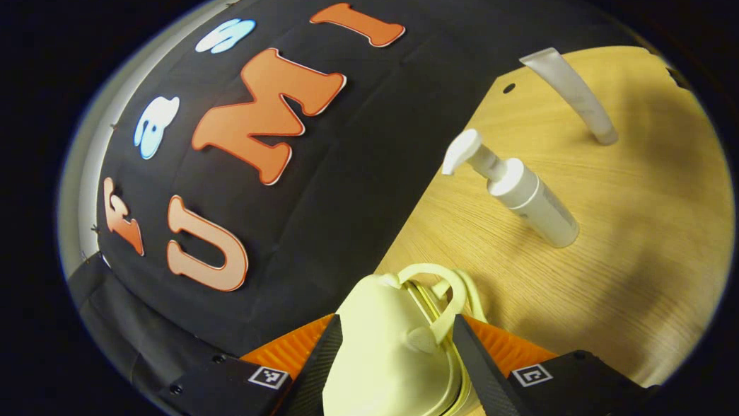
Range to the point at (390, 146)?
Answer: about 60.4 centimetres
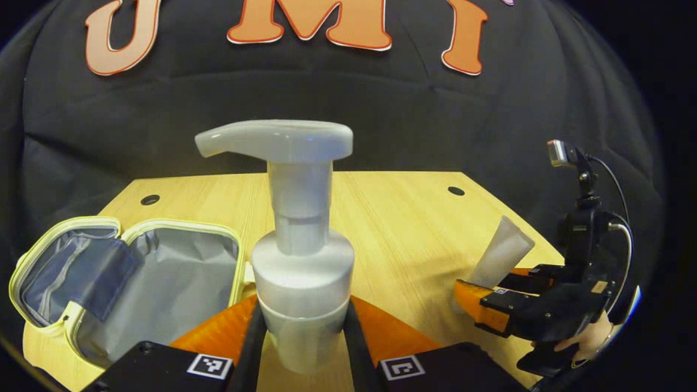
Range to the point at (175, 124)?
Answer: about 45.7 centimetres
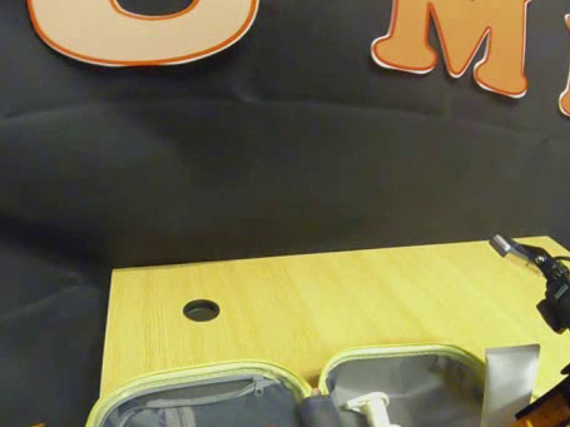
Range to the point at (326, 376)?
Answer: about 40.0 centimetres
